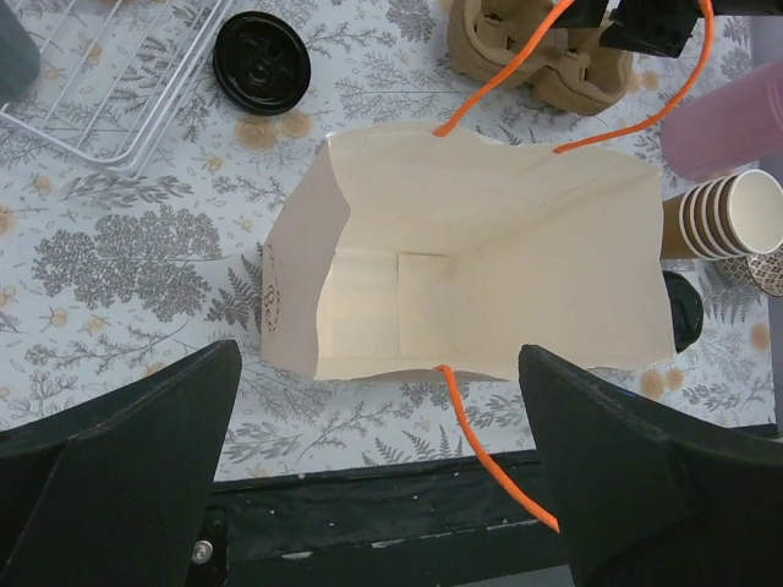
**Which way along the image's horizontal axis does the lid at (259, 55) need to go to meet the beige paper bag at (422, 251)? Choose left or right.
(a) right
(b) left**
a

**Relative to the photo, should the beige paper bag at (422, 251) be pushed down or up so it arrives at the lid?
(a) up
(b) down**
a

